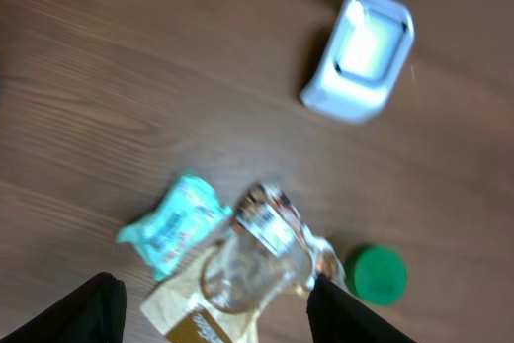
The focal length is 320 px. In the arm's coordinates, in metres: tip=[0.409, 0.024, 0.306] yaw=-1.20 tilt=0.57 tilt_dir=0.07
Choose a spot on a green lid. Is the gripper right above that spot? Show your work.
Green lid: pixel (375, 266)
Going straight down, the gripper lands at: (167, 228)
Error right in the picture ≈ 0.225 m
Error up in the picture ≈ -0.038 m
Picture right, in the arm's axes = (cos(yaw), sin(yaw)) = (cos(-1.20), sin(-1.20)) = (0.362, -0.932)
Picture up, in the arm's axes = (-sin(yaw), cos(yaw)) = (0.932, 0.362)
Move = error right × picture right + error up × picture up = 0.225 × (0.362, -0.932) + (-0.038) × (0.932, 0.362) = (0.046, -0.223) m
Goal = tip + move = (0.409, 0.024) + (0.046, -0.223) = (0.455, -0.199) m
Length of the move = √(0.046² + (-0.223)²) = 0.228 m
Lined up (within 0.02 m)? 0.228 ≥ 0.02, so no
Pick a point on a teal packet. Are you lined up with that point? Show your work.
Teal packet: pixel (172, 228)
Going straight down, the gripper lands at: (167, 228)
Error right in the picture ≈ 0.006 m
Error up in the picture ≈ 0.000 m
Picture right, in the arm's axes = (cos(yaw), sin(yaw)) = (cos(-1.20), sin(-1.20)) = (0.362, -0.932)
Picture up, in the arm's axes = (-sin(yaw), cos(yaw)) = (0.932, 0.362)
Move = error right × picture right + error up × picture up = 0.006 × (0.362, -0.932) + 0.000 × (0.932, 0.362) = (0.002, -0.006) m
Goal = tip + move = (0.409, 0.024) + (0.002, -0.006) = (0.411, 0.018) m
Length of the move = √(0.002² + (-0.006)²) = 0.006 m
Lined up (within 0.02 m)? 0.006 < 0.02, so yes
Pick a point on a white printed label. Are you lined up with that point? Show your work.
White printed label: pixel (267, 227)
Going straight down, the gripper lands at: (167, 228)
Error right in the picture ≈ 0.118 m
Error up in the picture ≈ 0.002 m
Picture right, in the arm's axes = (cos(yaw), sin(yaw)) = (cos(-1.20), sin(-1.20)) = (0.362, -0.932)
Picture up, in the arm's axes = (-sin(yaw), cos(yaw)) = (0.932, 0.362)
Move = error right × picture right + error up × picture up = 0.118 × (0.362, -0.932) + 0.002 × (0.932, 0.362) = (0.045, -0.109) m
Goal = tip + move = (0.409, 0.024) + (0.045, -0.109) = (0.454, -0.085) m
Length of the move = √(0.045² + (-0.109)²) = 0.118 m
Lined up (within 0.02 m)? 0.118 ≥ 0.02, so no
